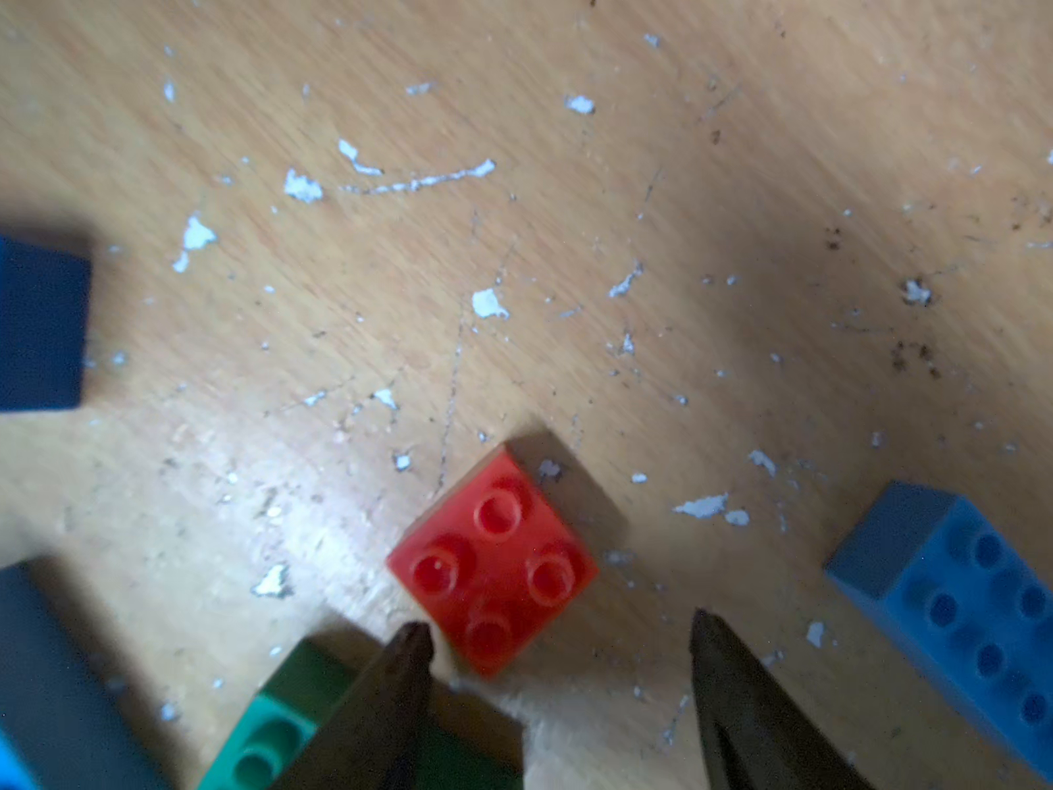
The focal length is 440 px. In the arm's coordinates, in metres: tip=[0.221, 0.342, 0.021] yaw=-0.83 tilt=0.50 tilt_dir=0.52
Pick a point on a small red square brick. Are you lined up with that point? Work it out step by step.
Small red square brick: pixel (491, 559)
Where the gripper would land: (545, 611)
Offset right in the picture ≈ -0.013 m
Offset up in the picture ≈ 0.019 m
Picture right, in the arm's axes = (cos(yaw), sin(yaw)) = (cos(-0.83), sin(-0.83)) = (0.675, -0.738)
Picture up, in the arm's axes = (-sin(yaw), cos(yaw)) = (0.738, 0.675)
Move = offset right × picture right + offset up × picture up = -0.013 × (0.675, -0.738) + 0.019 × (0.738, 0.675) = (0.005, 0.022) m
New position = tip + move = (0.221, 0.342) + (0.005, 0.022) = (0.226, 0.364) m
Distance to move = √(0.005² + 0.022²) = 0.023 m
Lined up (within 0.02 m)? 0.023 ≥ 0.02, so no
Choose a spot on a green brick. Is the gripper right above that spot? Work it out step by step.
Green brick: pixel (274, 726)
Where the gripper would land: (545, 611)
Offset right in the picture ≈ -0.055 m
Offset up in the picture ≈ -0.011 m
Picture right, in the arm's axes = (cos(yaw), sin(yaw)) = (cos(-0.83), sin(-0.83)) = (0.675, -0.738)
Picture up, in the arm's axes = (-sin(yaw), cos(yaw)) = (0.738, 0.675)
Move = offset right × picture right + offset up × picture up = -0.055 × (0.675, -0.738) + (-0.011) × (0.738, 0.675) = (-0.045, 0.033) m
New position = tip + move = (0.221, 0.342) + (-0.045, 0.033) = (0.176, 0.375) m
Distance to move = √((-0.045)² + 0.033²) = 0.056 m
Lined up (within 0.02 m)? 0.056 ≥ 0.02, so no
